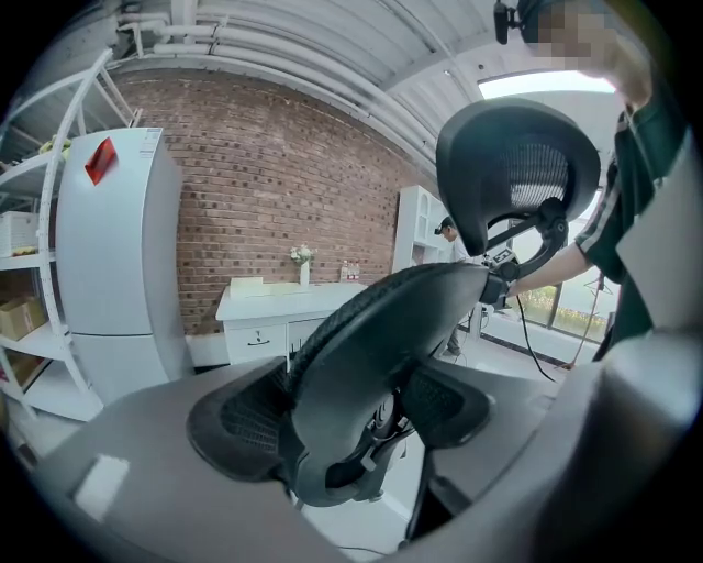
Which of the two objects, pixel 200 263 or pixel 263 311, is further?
pixel 200 263

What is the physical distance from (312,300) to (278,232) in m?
0.657

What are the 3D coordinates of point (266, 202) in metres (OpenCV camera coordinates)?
(-0.649, -0.591, 1.170)

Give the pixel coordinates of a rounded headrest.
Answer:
(517, 165)

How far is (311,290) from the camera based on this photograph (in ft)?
4.184

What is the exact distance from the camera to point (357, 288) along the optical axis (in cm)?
156.0

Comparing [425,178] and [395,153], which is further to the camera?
[425,178]

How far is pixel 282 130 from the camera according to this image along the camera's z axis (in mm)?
1081

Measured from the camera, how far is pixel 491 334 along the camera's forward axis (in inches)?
83.70

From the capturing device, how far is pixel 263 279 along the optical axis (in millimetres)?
1274

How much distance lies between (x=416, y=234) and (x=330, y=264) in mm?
1104

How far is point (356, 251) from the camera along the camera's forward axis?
1.786 meters

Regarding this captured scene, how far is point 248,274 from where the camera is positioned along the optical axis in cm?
120.0

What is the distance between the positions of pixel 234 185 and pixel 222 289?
798 millimetres

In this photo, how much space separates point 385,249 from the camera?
204.1 centimetres

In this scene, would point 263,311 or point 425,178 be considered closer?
point 263,311

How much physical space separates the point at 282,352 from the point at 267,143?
156.1 centimetres

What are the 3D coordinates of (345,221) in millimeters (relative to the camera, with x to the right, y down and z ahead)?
(-32, -569, 1632)
